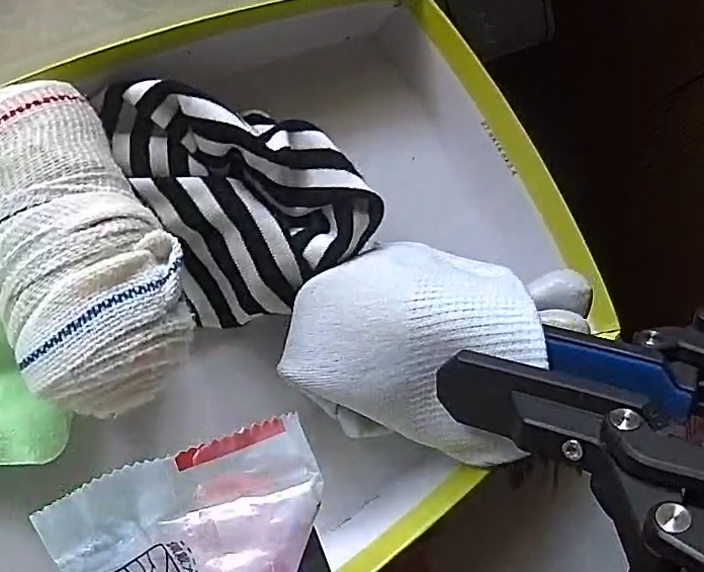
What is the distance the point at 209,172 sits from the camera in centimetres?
16.0

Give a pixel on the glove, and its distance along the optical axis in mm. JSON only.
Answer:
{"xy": [405, 335], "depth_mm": 150}

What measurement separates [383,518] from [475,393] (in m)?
0.054

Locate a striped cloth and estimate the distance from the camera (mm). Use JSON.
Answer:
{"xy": [254, 212], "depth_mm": 161}

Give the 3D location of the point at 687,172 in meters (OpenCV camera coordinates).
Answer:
(0.478, -0.172, 0.777)

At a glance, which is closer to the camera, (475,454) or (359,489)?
(475,454)

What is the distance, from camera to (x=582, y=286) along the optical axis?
0.585ft

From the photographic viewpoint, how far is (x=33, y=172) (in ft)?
0.396

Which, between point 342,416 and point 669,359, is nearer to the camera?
point 669,359

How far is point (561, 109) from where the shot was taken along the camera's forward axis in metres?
0.829

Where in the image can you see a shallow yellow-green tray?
(536,152)

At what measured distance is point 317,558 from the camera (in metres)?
0.103

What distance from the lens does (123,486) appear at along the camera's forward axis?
92mm

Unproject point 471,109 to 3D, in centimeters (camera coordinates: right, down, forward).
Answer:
(4.9, -6.9, 23.6)

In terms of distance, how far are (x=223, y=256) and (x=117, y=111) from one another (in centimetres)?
5.0

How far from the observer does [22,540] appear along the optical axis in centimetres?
13.4

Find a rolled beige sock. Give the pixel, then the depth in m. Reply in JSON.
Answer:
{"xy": [60, 242], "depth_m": 0.118}

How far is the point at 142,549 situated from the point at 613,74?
855 millimetres

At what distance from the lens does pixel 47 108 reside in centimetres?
12.7

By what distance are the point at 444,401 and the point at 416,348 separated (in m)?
0.015

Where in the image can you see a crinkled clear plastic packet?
(191, 536)

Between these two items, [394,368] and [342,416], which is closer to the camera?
[394,368]
